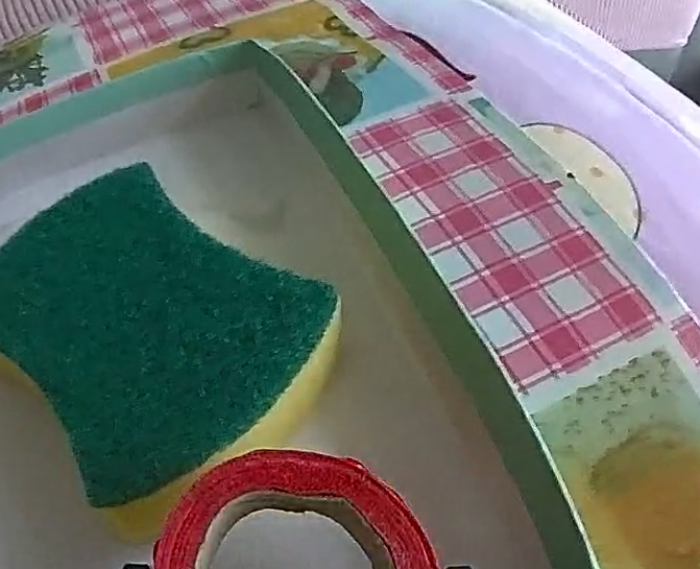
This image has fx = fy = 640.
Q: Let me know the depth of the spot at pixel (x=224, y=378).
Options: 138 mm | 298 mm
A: 138 mm
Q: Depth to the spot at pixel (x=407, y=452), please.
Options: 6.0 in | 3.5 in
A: 6.0 in
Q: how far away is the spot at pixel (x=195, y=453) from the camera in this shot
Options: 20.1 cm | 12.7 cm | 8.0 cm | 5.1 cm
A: 12.7 cm
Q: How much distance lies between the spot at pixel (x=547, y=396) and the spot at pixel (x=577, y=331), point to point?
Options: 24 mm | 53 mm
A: 24 mm
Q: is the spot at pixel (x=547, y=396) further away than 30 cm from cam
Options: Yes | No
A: No
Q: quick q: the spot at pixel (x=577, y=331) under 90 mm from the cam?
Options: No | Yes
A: No
